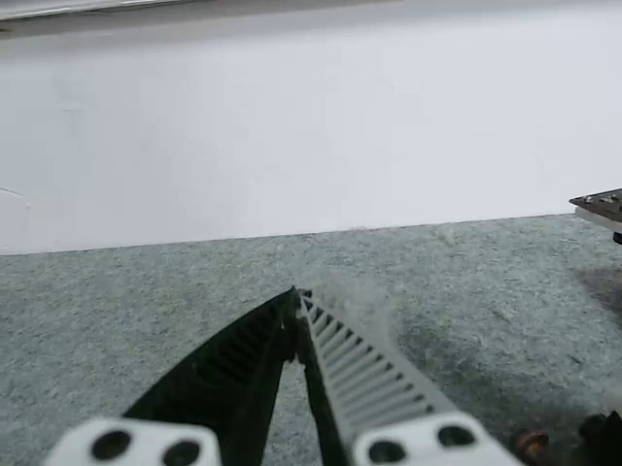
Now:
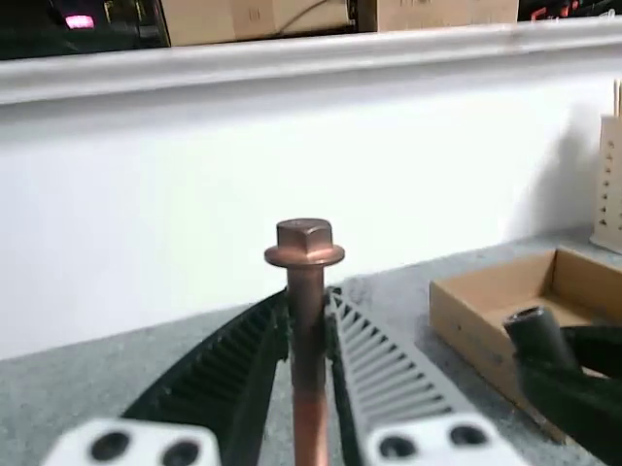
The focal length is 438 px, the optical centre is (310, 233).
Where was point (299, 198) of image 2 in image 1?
[477, 114]
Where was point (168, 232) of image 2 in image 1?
[331, 139]
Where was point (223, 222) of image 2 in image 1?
[387, 134]
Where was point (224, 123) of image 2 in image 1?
[406, 20]
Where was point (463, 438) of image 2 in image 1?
on the gripper
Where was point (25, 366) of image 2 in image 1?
[196, 249]
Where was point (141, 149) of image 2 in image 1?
[316, 46]
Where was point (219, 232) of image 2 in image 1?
[381, 145]
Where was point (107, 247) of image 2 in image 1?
[273, 148]
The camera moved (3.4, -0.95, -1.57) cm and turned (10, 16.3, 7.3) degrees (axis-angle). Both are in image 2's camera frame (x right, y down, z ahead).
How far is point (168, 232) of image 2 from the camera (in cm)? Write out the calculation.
Same point in image 1: (331, 139)
Lens distortion: small
With the camera's turn undone = (331, 139) rotated by (-10, -16.3, -7.3) degrees = (198, 222)
Shift in x = 198 - 168 = 30 px
Pixels from centre = 198 - 310 = -112 px
Depth = (focal length * move right - pixels from centre * move ahead) / shift = (438 * 3.4 - (-112) * (-1.57)) / 30 = (1489.2 - 175.84) / 30 = 1313.36 / 30 = 43.8 cm
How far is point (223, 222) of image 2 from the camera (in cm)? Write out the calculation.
Same point in image 1: (387, 134)
Lens distortion: small
With the camera's turn undone = (387, 134) rotated by (-10, -16.3, -7.3) degrees = (253, 212)
Shift in x = 253 - 223 = 30 px
Pixels from centre = 253 - 310 = -57 px
Depth = (focal length * move right - pixels from centre * move ahead) / shift = (438 * 3.4 - (-57) * (-1.57)) / 30 = (1489.2 - 89.49) / 30 = 1399.71 / 30 = 46.7 cm
